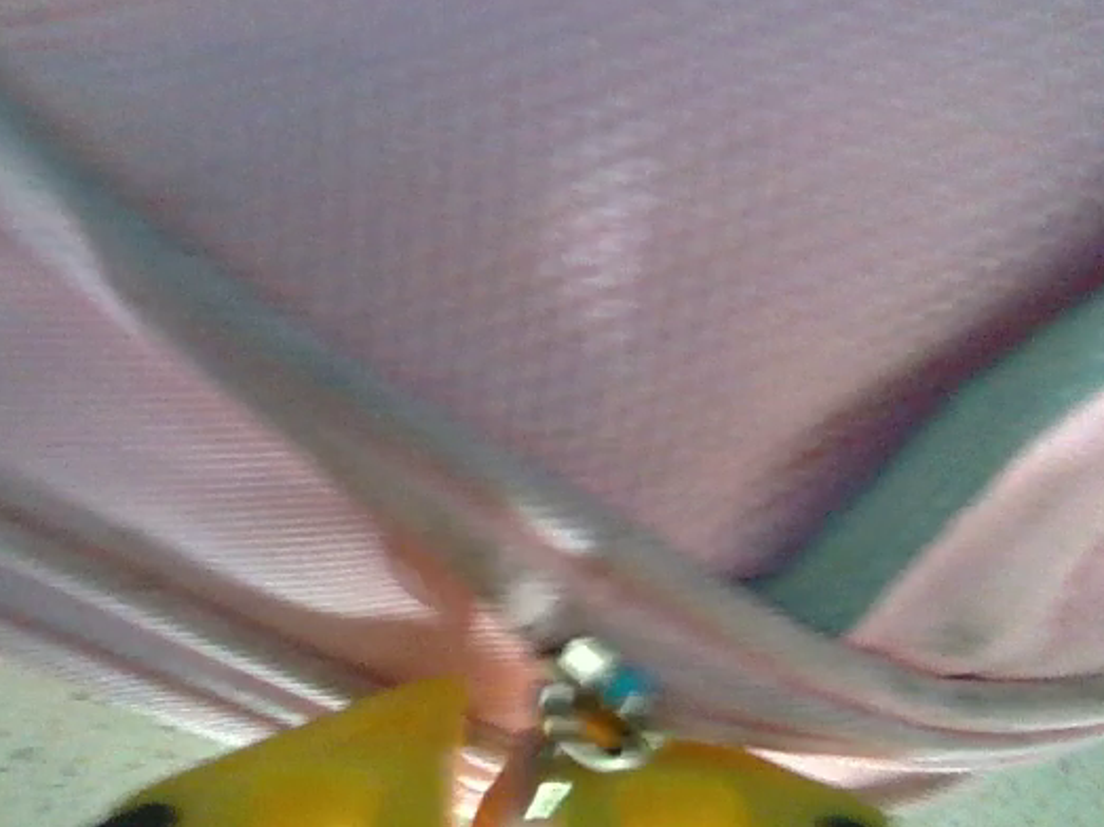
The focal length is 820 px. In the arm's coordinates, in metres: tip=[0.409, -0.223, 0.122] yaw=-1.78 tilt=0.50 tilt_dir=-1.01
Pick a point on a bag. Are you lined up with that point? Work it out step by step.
Bag: at (613, 237)
Spot straight below the gripper: (492, 721)
Gap right in the picture: about 0.003 m
Gap up in the picture: about 0.053 m
Picture right, in the arm's axes = (cos(yaw), sin(yaw)) = (cos(-1.78), sin(-1.78)) = (-0.208, -0.978)
Picture up, in the arm's axes = (-sin(yaw), cos(yaw)) = (0.978, -0.208)
Move = gap right * picture right + gap up * picture up = 0.003 * (-0.208, -0.978) + 0.053 * (0.978, -0.208) = (0.051, -0.014) m
Goal = tip + move = (0.409, -0.223) + (0.051, -0.014) = (0.460, -0.237) m
Distance to move = sqrt(0.051^2 + (-0.014)^2) = 0.053 m
Lined up (within 0.02 m)? 0.053 >= 0.02, so no
